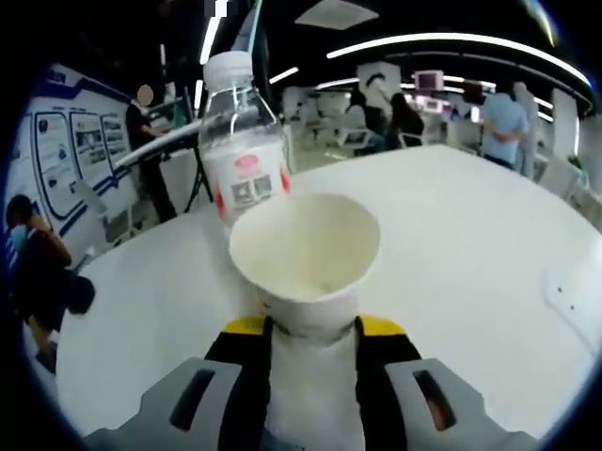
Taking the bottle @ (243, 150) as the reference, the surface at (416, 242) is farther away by 8.4cm.
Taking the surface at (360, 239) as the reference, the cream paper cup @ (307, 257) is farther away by 2.5cm.
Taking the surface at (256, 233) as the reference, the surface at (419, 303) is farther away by 2.7cm.
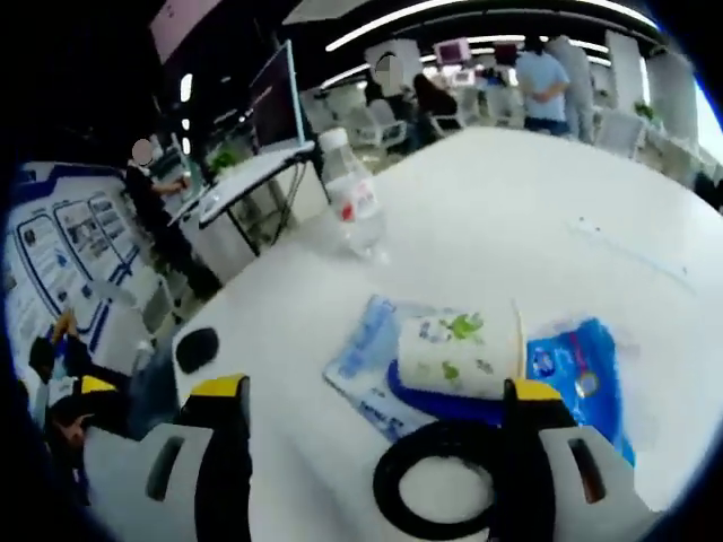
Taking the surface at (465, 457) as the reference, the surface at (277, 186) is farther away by 152.4cm.
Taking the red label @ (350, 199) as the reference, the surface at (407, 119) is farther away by 213.9cm.
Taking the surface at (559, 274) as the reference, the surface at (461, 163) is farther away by 29.5cm.
